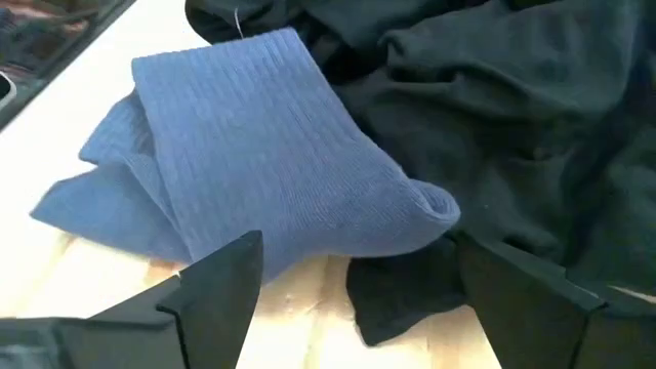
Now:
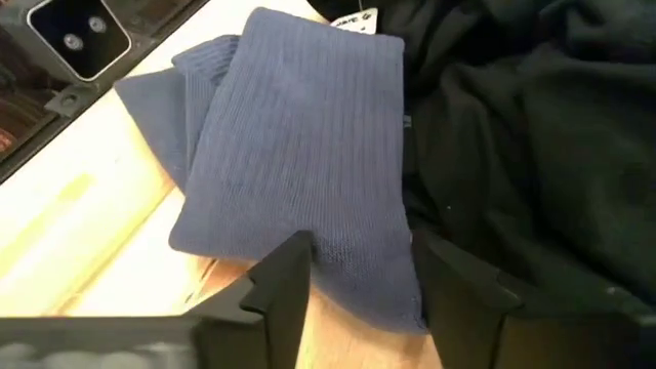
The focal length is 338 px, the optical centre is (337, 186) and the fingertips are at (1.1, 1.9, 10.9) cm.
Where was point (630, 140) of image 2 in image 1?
[437, 136]
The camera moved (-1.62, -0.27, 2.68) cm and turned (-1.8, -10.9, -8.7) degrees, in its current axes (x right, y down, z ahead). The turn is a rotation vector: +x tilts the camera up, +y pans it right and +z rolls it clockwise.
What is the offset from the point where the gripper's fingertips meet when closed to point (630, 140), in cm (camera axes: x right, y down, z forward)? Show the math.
Same point in image 1: (437, 136)
Lens distortion: small
Without the rotation = (437, 136) rotated by (1.8, 10.9, 8.7) degrees = (521, 143)
Disparity in x = 521 - 630 = -109 px
Pixels from centre = 521 - 337 = 184 px
Depth = (focal length · move right - pixels from centre · move ahead) / disparity = (338 · (-1.62) - 184 · 2.68) / (-109) = (-547.56 - 493.12) / (-109) = -1040.68 / (-109) = 9.5 cm
Right of the camera = (x - centre x) · depth / focal length = (630 - 337) · 9.5 / 338 = 8.2 cm
Down from the camera = (y - centre y) · depth / focal length = (140 - 186) · 9.5 / 338 = -1.3 cm
From the fingertips = (right, down, depth) - fingertips = (8.2, -1.3, 9.5) - (1.1, 1.9, 10.9) = (7.1, -3.2, -1.4) cm
Between the fingers? no
